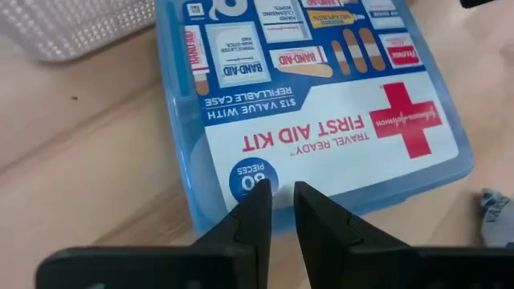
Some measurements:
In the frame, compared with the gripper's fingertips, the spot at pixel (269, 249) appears lower.
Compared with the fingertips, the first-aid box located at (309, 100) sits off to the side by 0.5 inches right.
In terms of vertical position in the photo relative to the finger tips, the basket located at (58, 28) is further up.
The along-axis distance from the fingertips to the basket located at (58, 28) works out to 1.3 inches.
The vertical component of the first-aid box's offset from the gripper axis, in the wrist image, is 1.3 inches up.
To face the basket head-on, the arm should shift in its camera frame up.
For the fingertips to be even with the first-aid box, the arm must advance 1.1 inches.
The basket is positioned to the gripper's left.
